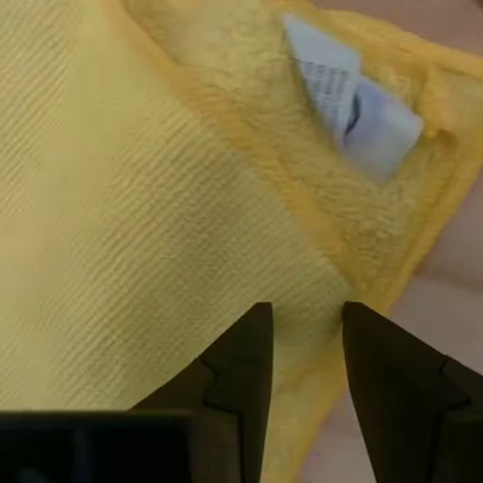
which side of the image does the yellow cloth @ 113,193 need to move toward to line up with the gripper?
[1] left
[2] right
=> 2
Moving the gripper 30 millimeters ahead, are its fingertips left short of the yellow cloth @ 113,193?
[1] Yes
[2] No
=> 2
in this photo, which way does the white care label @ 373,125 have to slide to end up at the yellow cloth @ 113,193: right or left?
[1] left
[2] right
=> 1
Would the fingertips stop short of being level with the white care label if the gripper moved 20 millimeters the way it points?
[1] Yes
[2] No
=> 2
